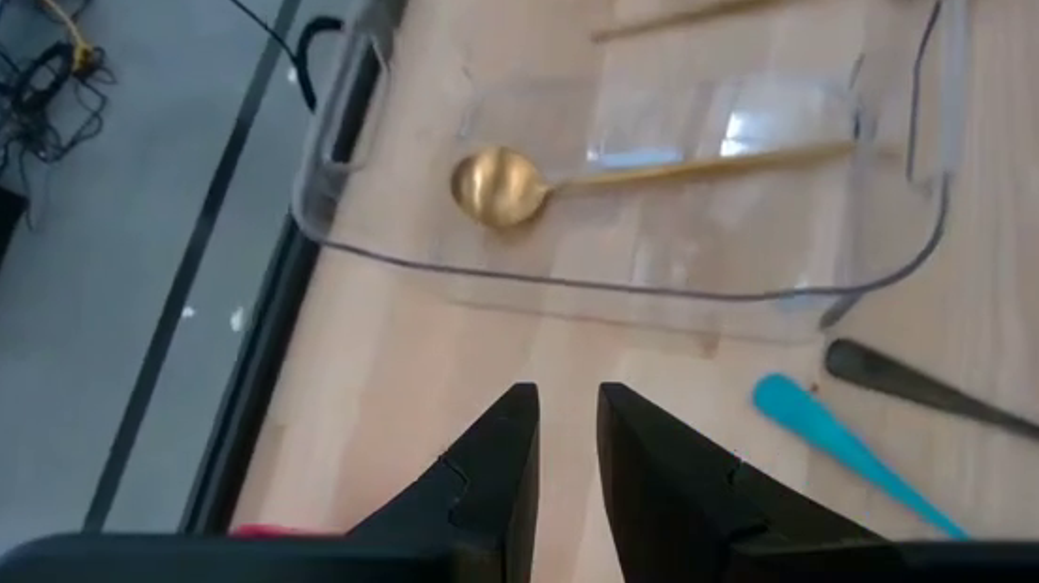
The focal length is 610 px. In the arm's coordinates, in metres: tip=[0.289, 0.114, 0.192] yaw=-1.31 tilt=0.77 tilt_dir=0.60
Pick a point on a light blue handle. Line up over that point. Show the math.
Light blue handle: at (785, 403)
Spot straight below the gripper: (668, 500)
Error right in the image ≈ 0.057 m
Error up in the image ≈ 0.041 m
Image right, in the arm's axes = (cos(yaw), sin(yaw)) = (cos(-1.31), sin(-1.31)) = (0.258, -0.966)
Image up, in the arm's axes = (-sin(yaw), cos(yaw)) = (0.966, 0.258)
Move = error right · image right + error up · image up = 0.057 · (0.258, -0.966) + 0.041 · (0.966, 0.258) = (0.054, -0.044) m
New position = tip + move = (0.289, 0.114) + (0.054, -0.044) = (0.343, 0.070) m
Length of the move = √(0.054² + (-0.044)²) = 0.070 m
Already lined up (within 0.02 m)? 0.070 ≥ 0.02, so no
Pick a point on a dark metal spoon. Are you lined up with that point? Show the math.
Dark metal spoon: at (861, 365)
Spot straight below the gripper: (668, 500)
Error right in the image ≈ 0.091 m
Error up in the image ≈ 0.055 m
Image right, in the arm's axes = (cos(yaw), sin(yaw)) = (cos(-1.31), sin(-1.31)) = (0.258, -0.966)
Image up, in the arm's axes = (-sin(yaw), cos(yaw)) = (0.966, 0.258)
Move = error right · image right + error up · image up = 0.091 · (0.258, -0.966) + 0.055 · (0.966, 0.258) = (0.077, -0.074) m
New position = tip + move = (0.289, 0.114) + (0.077, -0.074) = (0.366, 0.040) m
Length of the move = √(0.077² + (-0.074)²) = 0.107 m
Lined up (within 0.02 m)? 0.107 ≥ 0.02, so no
